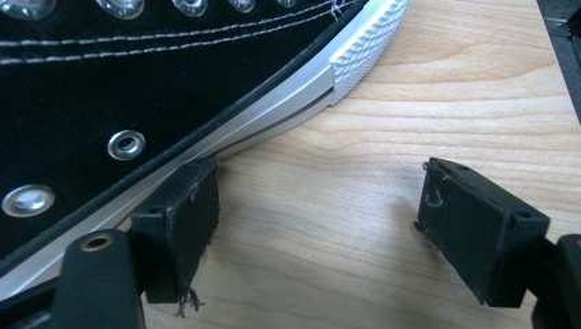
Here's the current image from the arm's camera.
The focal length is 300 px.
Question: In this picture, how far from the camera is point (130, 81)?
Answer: Approximately 6.6 centimeters.

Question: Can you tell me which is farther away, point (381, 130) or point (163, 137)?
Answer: Point (381, 130).

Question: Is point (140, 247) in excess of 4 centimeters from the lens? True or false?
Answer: True.

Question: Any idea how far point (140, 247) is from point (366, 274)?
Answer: Approximately 6.9 centimeters.

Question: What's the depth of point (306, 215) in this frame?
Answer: Approximately 10.6 centimeters.

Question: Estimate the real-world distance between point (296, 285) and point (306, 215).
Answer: Approximately 2.4 centimeters.

